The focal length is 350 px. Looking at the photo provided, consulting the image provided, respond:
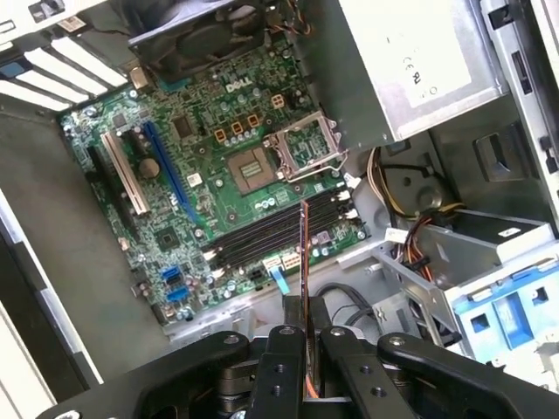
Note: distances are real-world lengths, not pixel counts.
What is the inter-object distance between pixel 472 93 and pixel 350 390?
21.4 centimetres

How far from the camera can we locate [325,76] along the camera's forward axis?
0.31 meters

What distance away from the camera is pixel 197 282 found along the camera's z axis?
369 millimetres

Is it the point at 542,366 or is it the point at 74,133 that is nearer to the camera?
the point at 542,366

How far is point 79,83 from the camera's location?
30.5cm

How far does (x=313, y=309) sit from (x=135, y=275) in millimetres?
267

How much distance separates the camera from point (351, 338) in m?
0.12

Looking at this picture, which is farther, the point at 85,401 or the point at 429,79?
the point at 429,79

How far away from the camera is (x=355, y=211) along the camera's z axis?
1.157 ft

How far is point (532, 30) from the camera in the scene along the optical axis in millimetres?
208

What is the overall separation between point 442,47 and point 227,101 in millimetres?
207

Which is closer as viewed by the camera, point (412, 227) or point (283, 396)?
point (283, 396)

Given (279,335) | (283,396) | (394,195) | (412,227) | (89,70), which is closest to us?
(283,396)

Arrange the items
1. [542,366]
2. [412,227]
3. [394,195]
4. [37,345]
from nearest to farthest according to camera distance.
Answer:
[37,345], [542,366], [412,227], [394,195]

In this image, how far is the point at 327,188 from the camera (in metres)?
0.36

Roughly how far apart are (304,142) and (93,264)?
23.3 cm

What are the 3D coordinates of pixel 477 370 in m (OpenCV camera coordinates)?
(0.053, 0.042, 0.092)

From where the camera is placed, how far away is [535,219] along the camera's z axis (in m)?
0.25

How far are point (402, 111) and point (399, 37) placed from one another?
45 mm

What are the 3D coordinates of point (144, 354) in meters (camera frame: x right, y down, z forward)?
(-0.128, 0.134, 0.324)

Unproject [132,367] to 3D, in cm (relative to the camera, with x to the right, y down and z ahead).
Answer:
(-13.0, 13.5, 30.0)

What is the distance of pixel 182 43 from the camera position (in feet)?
0.78

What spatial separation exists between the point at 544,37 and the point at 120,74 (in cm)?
32.8
